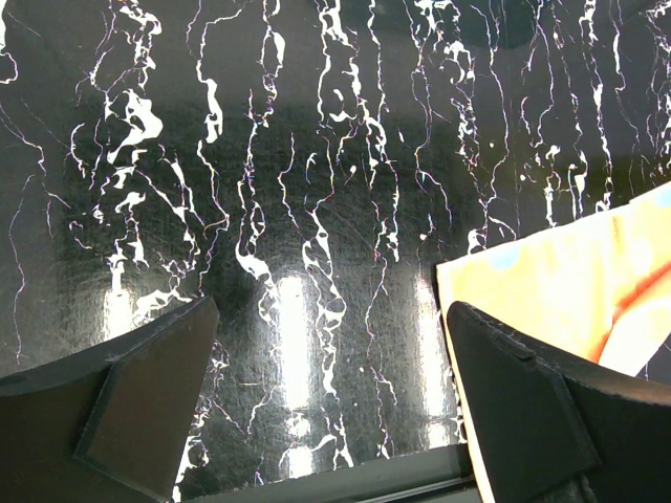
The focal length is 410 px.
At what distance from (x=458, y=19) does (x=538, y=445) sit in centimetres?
43.5

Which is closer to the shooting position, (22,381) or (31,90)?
(22,381)

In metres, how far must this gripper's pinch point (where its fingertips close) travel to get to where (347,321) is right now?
0.208

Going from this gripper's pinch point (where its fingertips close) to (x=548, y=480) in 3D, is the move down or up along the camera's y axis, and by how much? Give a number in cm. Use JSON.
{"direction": "down", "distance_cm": 2.5}

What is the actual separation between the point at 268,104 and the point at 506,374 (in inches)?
11.98

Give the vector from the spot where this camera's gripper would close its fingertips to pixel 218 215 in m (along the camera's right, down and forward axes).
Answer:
(-0.092, -0.051, 0.174)

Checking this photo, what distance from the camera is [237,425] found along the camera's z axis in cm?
31.9

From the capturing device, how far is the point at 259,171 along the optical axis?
336 mm

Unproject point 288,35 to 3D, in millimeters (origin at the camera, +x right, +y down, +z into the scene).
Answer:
(-42, -190, 350)

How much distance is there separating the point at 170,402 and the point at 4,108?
292 millimetres

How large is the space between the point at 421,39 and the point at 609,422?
409mm

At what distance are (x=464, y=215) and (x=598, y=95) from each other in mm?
238

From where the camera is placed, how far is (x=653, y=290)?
0.455 metres

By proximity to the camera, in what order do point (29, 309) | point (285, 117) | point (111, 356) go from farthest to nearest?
point (285, 117), point (29, 309), point (111, 356)

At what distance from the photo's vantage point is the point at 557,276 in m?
0.430

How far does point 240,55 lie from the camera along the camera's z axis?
33.6 cm

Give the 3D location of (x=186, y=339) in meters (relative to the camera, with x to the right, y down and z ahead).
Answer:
(-0.044, 0.024, 0.118)

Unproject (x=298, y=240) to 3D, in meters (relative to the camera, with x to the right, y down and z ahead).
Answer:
(-0.033, -0.013, 0.343)

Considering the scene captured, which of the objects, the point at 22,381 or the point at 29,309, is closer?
the point at 22,381

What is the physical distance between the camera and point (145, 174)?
0.308 metres

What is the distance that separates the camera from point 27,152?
0.284 metres

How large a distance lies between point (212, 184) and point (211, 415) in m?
0.180

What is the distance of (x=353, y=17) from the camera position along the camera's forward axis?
371 millimetres

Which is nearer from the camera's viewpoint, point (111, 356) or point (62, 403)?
point (62, 403)

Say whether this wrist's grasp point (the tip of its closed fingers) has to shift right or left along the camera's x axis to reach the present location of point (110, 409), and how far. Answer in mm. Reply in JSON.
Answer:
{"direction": "left", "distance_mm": 43}

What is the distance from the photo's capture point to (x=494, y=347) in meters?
0.108

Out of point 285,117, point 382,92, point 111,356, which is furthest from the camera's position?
point 382,92
